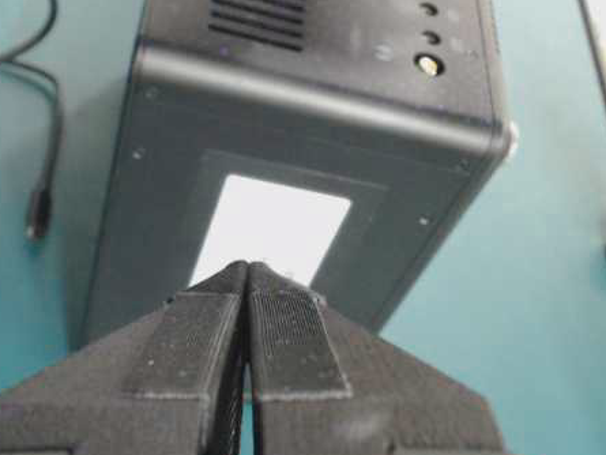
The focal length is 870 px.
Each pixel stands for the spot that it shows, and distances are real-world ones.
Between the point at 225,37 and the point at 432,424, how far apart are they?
0.626 feet

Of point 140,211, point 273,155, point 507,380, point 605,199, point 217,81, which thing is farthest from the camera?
point 605,199

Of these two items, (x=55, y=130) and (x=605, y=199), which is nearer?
(x=55, y=130)

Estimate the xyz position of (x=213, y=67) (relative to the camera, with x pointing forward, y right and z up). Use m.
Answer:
(0.249, -0.026, 0.046)

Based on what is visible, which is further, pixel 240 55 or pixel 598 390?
pixel 598 390

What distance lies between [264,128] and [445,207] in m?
0.07

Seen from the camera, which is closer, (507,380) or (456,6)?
(456,6)

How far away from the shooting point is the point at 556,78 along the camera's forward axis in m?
0.64

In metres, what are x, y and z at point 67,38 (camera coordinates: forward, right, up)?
(0.516, -0.141, 0.113)

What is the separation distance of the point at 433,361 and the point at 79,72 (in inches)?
10.22

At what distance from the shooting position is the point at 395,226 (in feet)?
0.97

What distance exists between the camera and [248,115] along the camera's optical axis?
25.8cm

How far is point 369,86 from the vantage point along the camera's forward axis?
0.857 feet

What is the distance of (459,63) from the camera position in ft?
0.92

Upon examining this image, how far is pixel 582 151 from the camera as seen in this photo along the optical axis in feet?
1.95

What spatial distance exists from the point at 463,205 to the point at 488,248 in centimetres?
23.4

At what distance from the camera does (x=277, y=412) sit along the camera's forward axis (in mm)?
84

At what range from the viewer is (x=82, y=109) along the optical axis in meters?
0.49

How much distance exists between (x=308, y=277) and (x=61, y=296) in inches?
5.84

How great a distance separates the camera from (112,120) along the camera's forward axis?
0.49 m

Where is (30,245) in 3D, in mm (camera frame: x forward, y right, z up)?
(423, -134, -9)

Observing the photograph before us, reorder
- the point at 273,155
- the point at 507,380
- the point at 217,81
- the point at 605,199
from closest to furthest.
the point at 217,81 < the point at 273,155 < the point at 507,380 < the point at 605,199

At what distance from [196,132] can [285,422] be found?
0.19 m
